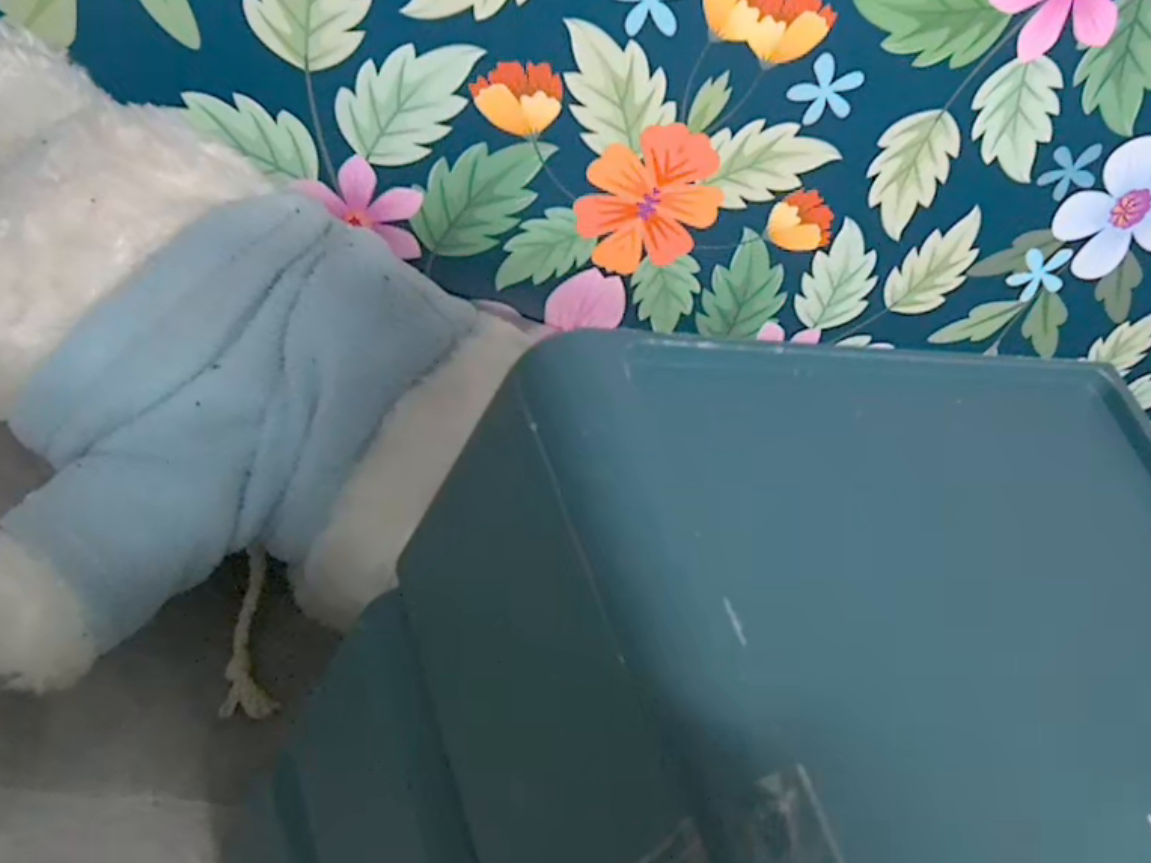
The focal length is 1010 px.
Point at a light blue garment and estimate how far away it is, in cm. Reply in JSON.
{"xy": [204, 410], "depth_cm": 29.2}
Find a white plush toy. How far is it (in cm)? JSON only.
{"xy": [74, 271], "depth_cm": 28.9}
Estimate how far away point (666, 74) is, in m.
0.45
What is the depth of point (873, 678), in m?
0.16
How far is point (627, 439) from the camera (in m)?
0.15
